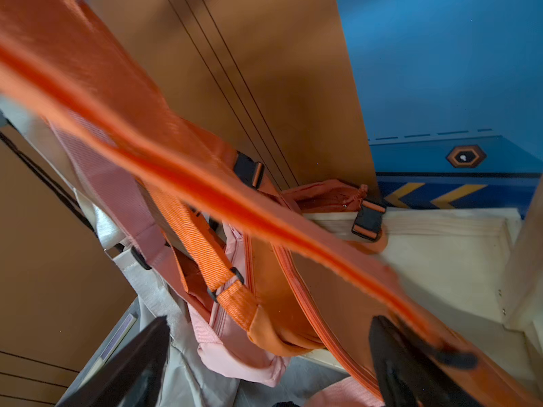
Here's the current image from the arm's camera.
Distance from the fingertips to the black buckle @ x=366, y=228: 34.0 centimetres.
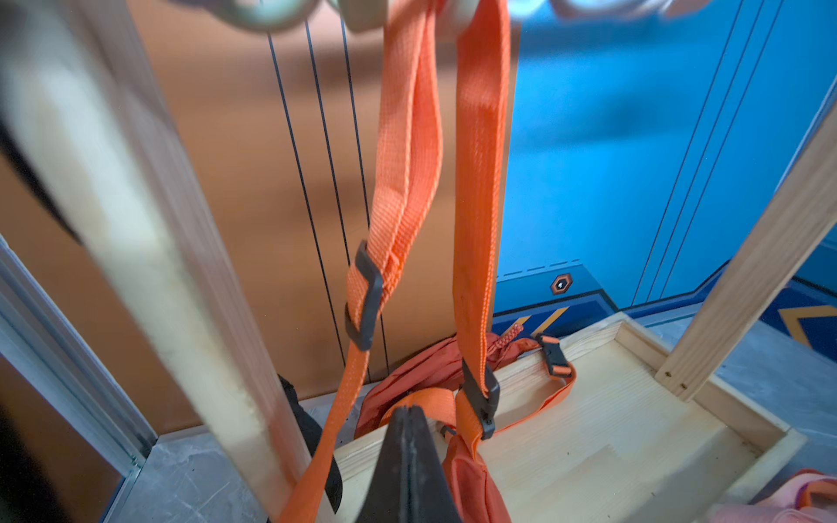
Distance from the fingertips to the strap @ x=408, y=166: 7.6 centimetres.
